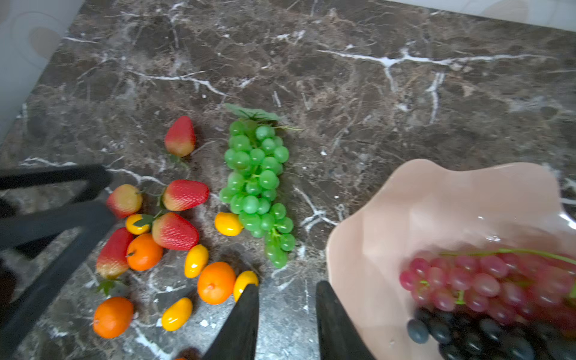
Prompt: Compared to the green leaf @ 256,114, is the fruit bowl @ 436,209 more to the left or to the right in this photo?
Response: right

Prompt: To reach the tangerine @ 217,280, does the fruit bowl @ 436,209 need to go left or right, judging by the image?
Response: left

Prompt: Suppose the fingers open to 10 cm. Is the tangerine narrow enough to slip between them? Return a boolean.
Response: true

Prompt: In the image, to move the fruit bowl @ 436,209 to the tangerine, is the direction down or up?
Response: down

Prompt: On screen, must the green leaf move down or up to reach the tangerine?
Response: down

